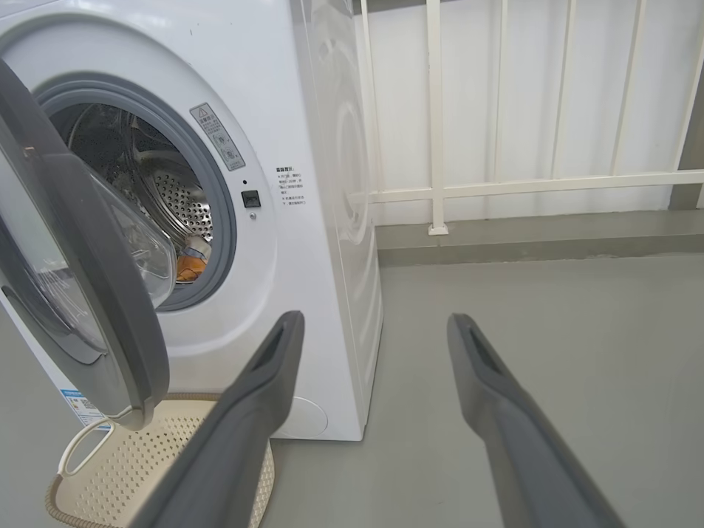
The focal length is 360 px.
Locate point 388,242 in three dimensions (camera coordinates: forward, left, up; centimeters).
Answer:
(121.3, -12.5, 7.0)

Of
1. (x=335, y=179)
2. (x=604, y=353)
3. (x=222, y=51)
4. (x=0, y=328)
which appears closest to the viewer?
(x=222, y=51)

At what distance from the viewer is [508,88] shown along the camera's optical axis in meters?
1.055

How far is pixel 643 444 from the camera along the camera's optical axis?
21.08 inches

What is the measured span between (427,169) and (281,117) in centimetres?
86.1

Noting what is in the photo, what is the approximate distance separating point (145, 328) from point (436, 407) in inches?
21.28

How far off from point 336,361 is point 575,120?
3.431 ft

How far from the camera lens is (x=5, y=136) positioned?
22.9 cm

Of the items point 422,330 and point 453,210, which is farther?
point 453,210

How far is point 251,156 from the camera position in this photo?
42.9cm

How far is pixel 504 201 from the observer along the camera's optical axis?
1250mm

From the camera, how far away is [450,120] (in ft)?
3.676

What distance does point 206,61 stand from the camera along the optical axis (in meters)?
0.378

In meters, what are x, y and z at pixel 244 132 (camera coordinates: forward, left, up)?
(0.406, 0.120, 0.146)

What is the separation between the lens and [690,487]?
0.465 m

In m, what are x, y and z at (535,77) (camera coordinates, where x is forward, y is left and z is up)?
(1.028, -0.539, 0.548)

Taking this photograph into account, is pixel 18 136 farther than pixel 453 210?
No

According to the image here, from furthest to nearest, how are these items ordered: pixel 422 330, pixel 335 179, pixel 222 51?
pixel 422 330, pixel 335 179, pixel 222 51

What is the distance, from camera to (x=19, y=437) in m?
0.749

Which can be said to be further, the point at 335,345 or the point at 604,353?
the point at 604,353

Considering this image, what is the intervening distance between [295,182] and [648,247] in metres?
1.163

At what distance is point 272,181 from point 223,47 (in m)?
0.143

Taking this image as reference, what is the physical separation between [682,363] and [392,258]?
77.0 centimetres
